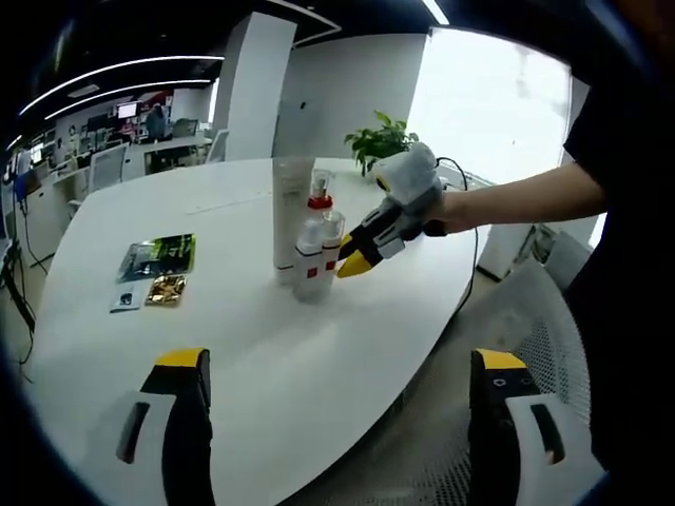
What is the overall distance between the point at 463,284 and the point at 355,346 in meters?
0.305

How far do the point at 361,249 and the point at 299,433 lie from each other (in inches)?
9.17

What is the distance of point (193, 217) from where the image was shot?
451 millimetres

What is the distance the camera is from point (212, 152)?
1.514 meters

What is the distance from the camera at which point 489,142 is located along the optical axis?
1.723 metres

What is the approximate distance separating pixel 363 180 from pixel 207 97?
5941 mm

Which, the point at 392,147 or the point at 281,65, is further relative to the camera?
the point at 281,65

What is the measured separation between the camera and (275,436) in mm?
149

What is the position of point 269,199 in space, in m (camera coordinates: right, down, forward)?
(-0.213, -0.156, 0.620)

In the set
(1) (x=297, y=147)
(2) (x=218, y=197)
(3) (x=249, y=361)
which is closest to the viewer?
(3) (x=249, y=361)

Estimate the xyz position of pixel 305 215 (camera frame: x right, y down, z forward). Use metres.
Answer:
(-0.049, -0.050, 0.295)

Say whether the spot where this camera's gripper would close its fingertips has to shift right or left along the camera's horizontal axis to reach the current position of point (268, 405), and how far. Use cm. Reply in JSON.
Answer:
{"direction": "left", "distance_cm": 7.1}

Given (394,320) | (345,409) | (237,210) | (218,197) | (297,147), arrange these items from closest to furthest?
(345,409), (394,320), (237,210), (218,197), (297,147)

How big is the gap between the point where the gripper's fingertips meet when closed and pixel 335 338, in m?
0.156

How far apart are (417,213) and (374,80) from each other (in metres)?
2.942

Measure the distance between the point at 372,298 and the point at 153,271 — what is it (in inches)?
14.78

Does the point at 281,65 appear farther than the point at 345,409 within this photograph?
Yes

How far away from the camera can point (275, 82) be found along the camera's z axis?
2.263 meters

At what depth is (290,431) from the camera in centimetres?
15.8

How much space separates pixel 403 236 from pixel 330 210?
0.111m

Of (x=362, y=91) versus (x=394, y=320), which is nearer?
(x=394, y=320)

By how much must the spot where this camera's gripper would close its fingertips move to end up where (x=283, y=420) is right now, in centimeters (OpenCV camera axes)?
(-5.5, 11.2, 4.3)

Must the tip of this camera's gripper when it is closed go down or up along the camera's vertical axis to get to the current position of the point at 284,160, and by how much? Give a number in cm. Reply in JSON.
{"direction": "up", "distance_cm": 15.6}

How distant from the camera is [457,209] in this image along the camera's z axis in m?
0.261

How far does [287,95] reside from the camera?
3.161 meters

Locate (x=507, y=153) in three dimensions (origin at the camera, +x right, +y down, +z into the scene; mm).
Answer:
(1684, -1011, 1632)

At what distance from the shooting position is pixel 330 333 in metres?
0.275
